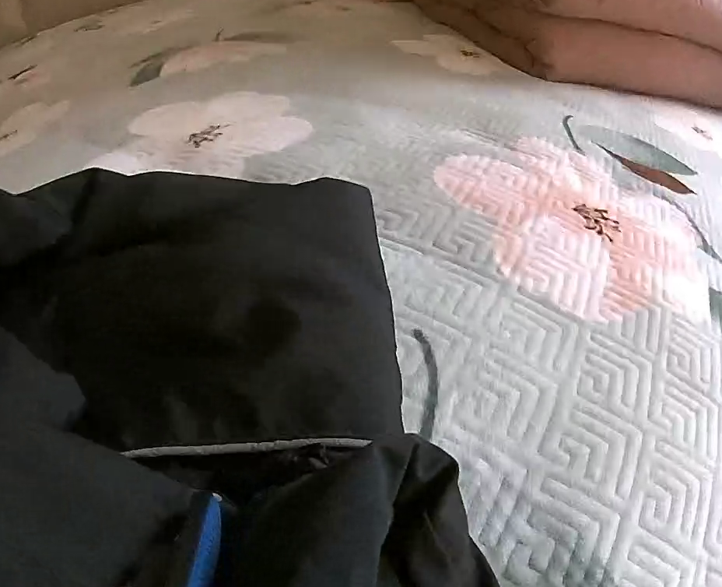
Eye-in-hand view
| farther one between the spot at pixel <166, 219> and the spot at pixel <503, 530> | the spot at pixel <166, 219> |
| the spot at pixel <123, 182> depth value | 21.3 centimetres |
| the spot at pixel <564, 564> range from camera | 15.4 centimetres |
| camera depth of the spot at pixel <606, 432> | 20.0 centimetres |
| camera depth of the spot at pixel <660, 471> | 18.6 centimetres |
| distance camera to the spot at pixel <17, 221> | 17.8 centimetres |
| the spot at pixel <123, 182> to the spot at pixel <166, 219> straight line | 3.9 centimetres |
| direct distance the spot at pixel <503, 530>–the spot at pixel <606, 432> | 7.6 centimetres |
